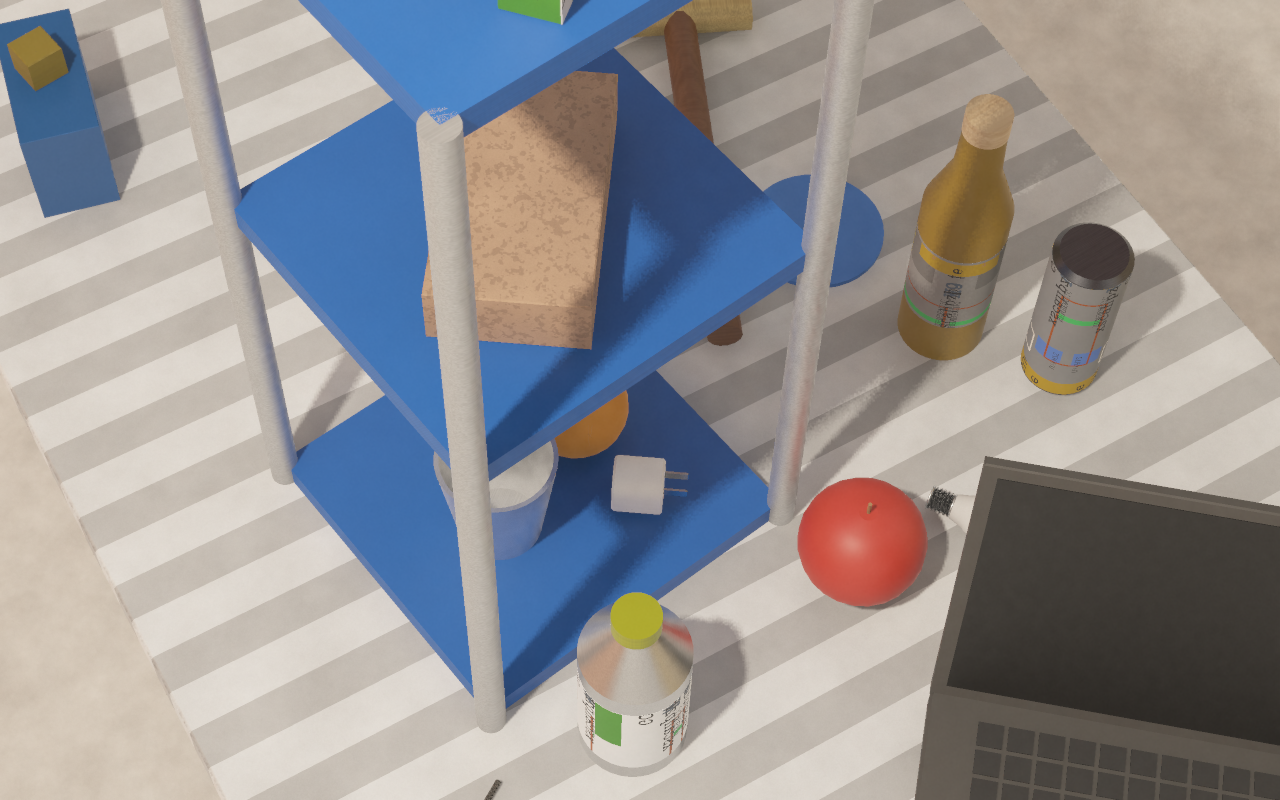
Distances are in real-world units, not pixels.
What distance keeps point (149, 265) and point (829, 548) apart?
53.3 centimetres

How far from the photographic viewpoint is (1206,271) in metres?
2.754

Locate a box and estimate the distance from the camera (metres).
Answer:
(540,214), 1.200 metres

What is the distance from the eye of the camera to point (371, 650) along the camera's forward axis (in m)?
1.437

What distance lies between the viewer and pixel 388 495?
147.9 cm

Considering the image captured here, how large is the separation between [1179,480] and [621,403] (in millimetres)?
381

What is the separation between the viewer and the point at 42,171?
1.572 meters

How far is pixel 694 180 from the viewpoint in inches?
49.77

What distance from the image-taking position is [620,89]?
129.8cm

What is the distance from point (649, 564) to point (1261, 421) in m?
0.437

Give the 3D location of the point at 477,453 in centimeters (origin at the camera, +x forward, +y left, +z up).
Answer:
(112.4, 8.1, -2.7)

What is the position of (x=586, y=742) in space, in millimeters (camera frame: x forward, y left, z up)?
(1387, 33, -210)

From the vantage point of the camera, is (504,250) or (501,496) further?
(501,496)

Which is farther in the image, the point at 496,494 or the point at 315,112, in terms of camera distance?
the point at 315,112

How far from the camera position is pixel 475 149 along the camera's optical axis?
1223 millimetres

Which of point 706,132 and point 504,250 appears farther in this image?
point 706,132

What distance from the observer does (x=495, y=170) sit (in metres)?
1.215

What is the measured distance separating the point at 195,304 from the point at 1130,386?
65.1 cm

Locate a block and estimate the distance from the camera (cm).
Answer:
(59, 123), 155.3 cm
